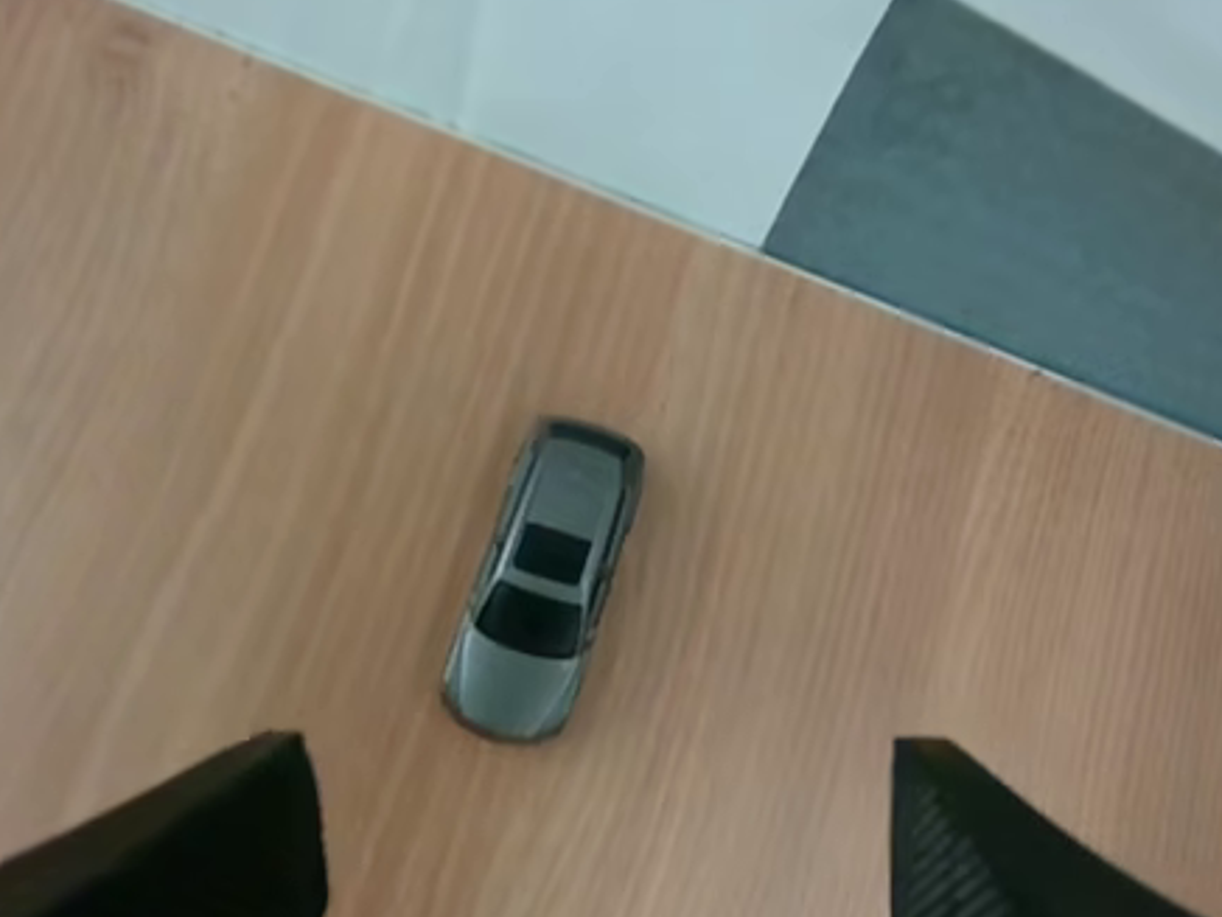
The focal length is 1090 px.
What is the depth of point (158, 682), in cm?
21.0
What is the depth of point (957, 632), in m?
0.26
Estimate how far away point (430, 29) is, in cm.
23.2
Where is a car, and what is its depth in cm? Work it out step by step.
Location: (517, 660)
Endpoints: (493, 735), (596, 427)
Size in the image = sqrt((596 - 493)^2 + (735 - 427)^2) = 325 px
True size ≈ 6.5 cm
Depth = focal length * true size / size in the image = 1090 * 6.5 / 325 = 21.8 cm
